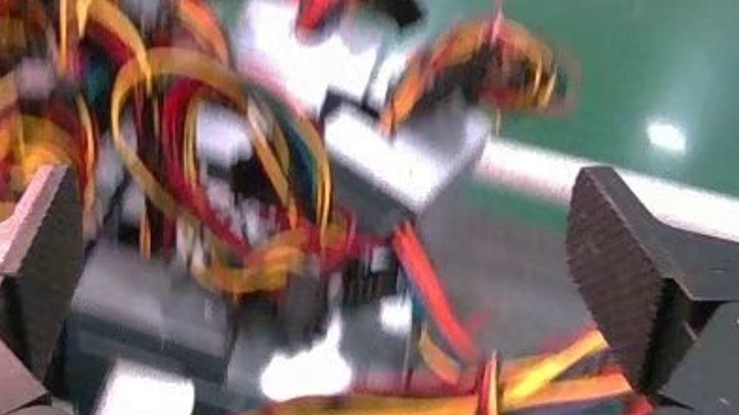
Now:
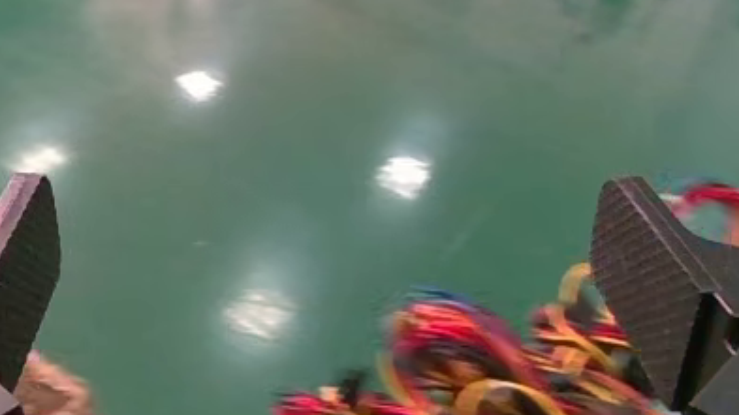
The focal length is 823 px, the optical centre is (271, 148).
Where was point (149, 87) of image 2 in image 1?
out of view
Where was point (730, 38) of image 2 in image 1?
out of view
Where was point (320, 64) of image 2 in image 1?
out of view
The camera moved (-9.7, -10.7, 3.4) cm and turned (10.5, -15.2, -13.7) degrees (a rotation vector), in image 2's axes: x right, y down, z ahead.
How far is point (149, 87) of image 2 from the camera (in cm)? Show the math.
In image 1: out of view, so can't triangulate
Depth by eye ≈ 258.8 cm
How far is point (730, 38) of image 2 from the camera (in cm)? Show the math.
In image 1: out of view, so can't triangulate
Depth by eye ≈ 348.1 cm
